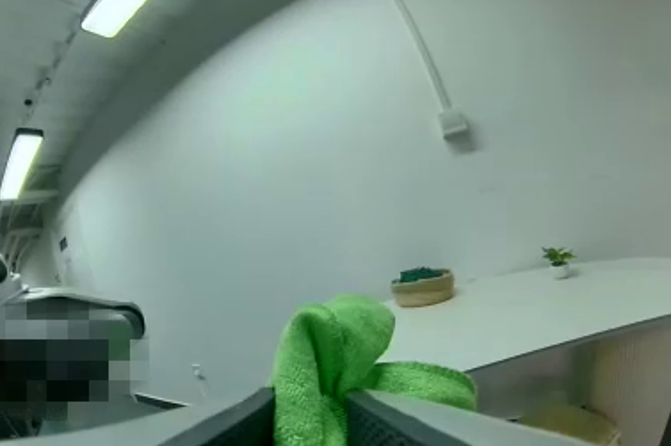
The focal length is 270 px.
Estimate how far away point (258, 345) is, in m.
1.429
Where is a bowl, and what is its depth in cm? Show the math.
Position in the image: (424, 285)
Edge pixels: (393, 297), (453, 285)
Apparent size = √((453 − 393)² + (297 − 285)²) = 61 px
Actual size ≈ 20.6 cm
Depth = focal length × actual size / apparent size = 270 × 20.6 / 61 = 91.2 cm
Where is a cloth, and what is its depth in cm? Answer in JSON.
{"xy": [335, 343], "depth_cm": 10.8}
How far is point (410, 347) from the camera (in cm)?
62.5
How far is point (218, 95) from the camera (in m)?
1.261
